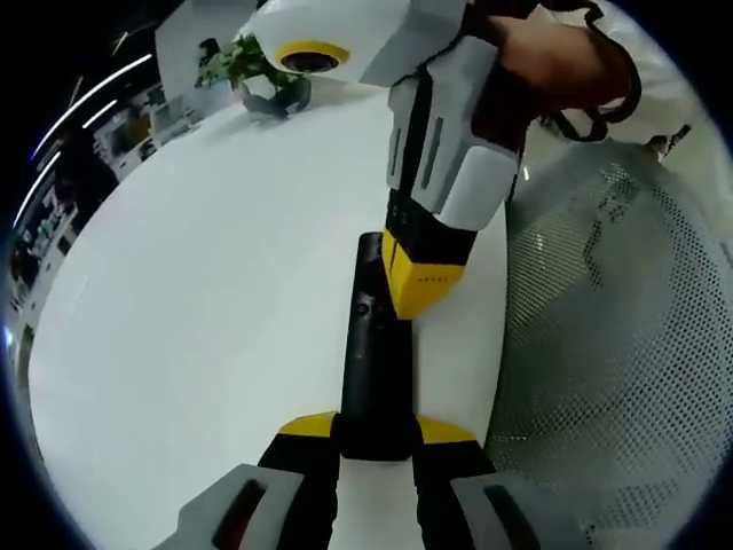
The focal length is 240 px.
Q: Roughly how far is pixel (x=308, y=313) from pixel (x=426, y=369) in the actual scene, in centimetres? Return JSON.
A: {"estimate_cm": 8.3}
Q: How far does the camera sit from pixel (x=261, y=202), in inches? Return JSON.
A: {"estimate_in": 8.9}
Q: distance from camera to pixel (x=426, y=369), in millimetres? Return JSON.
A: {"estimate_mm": 135}
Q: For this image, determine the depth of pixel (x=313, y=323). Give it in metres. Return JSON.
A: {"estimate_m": 0.152}
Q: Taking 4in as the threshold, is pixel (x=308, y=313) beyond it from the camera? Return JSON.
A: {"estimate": true}
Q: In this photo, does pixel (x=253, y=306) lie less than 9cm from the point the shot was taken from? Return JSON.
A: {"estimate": false}
